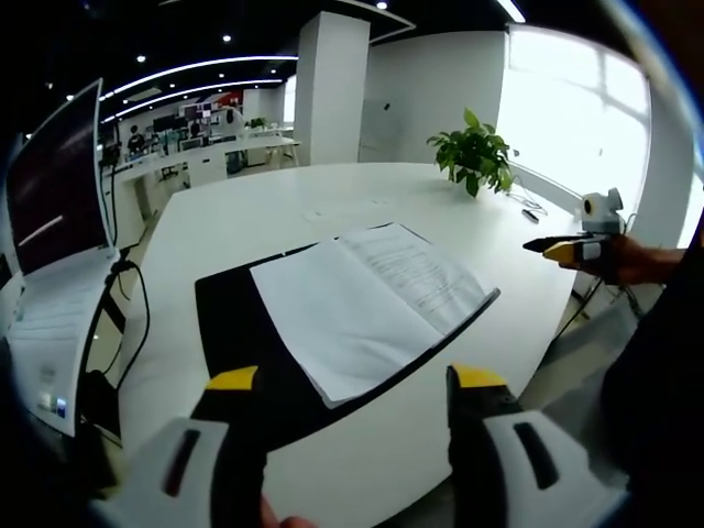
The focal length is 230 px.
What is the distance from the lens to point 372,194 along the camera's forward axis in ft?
2.56

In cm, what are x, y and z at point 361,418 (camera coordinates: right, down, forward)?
(0.7, 16.7, 21.0)

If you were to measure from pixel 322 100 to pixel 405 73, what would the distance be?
1304 millimetres

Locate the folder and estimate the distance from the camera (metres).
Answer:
(237,303), 0.329 metres

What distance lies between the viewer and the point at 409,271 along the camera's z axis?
0.41m

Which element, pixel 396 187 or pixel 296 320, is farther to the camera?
pixel 396 187

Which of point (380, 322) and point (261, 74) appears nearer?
point (380, 322)

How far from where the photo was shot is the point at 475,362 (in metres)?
0.27

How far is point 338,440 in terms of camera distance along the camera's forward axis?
187mm

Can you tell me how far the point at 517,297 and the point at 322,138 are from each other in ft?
9.48

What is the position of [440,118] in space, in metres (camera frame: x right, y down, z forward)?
(1.069, -1.813, 2.332)

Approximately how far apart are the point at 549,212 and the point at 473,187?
2.444 feet

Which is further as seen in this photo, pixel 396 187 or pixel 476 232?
pixel 396 187

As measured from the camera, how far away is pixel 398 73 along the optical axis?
8.094ft

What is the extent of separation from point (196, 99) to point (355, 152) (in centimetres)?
577.4

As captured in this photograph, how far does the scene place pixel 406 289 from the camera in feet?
1.23

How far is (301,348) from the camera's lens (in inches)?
10.90

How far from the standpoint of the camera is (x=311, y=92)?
220.4cm
